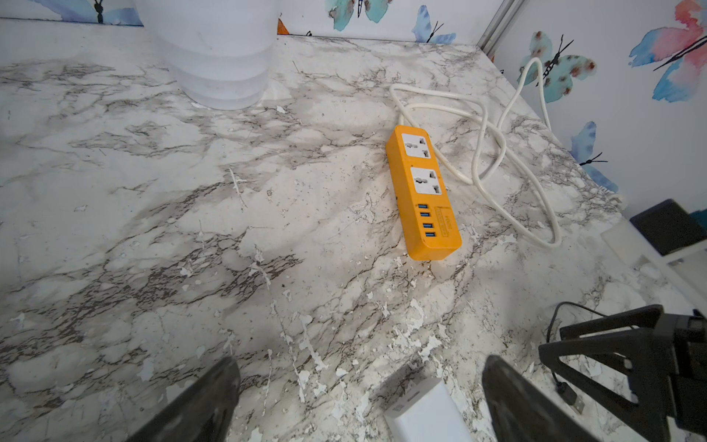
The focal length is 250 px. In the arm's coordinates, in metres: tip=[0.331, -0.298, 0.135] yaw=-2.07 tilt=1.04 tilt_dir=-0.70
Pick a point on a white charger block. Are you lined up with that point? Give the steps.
White charger block: at (423, 418)
Where the gripper would land if it went straight down: (308, 375)
Gap right in the image ≈ 0.082 m
Gap up in the image ≈ -0.025 m
Image right, in the arm's axes = (cos(yaw), sin(yaw)) = (cos(-2.07), sin(-2.07)) = (-0.479, -0.878)
Image up, in the arm's axes = (-sin(yaw), cos(yaw)) = (0.878, -0.479)
Move = gap right × image right + gap up × image up = 0.082 × (-0.479, -0.878) + (-0.025) × (0.878, -0.479) = (-0.061, -0.060) m
New position = tip + move = (0.331, -0.298) + (-0.061, -0.060) = (0.270, -0.358) m
Length of the move = √((-0.061)² + (-0.060)²) = 0.086 m
Lined up (within 0.02 m)? 0.086 ≥ 0.02, so no
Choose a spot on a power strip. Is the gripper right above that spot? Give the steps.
Power strip: at (431, 231)
Where the gripper would land if it went straight down: (308, 375)
Gap right in the image ≈ 0.108 m
Gap up in the image ≈ 0.119 m
Image right, in the arm's axes = (cos(yaw), sin(yaw)) = (cos(-2.07), sin(-2.07)) = (-0.479, -0.878)
Image up, in the arm's axes = (-sin(yaw), cos(yaw)) = (0.878, -0.479)
Move = gap right × image right + gap up × image up = 0.108 × (-0.479, -0.878) + 0.119 × (0.878, -0.479) = (0.053, -0.152) m
New position = tip + move = (0.331, -0.298) + (0.053, -0.152) = (0.384, -0.450) m
Length of the move = √(0.053² + (-0.152)²) = 0.161 m
Lined up (within 0.02 m)? 0.161 ≥ 0.02, so no
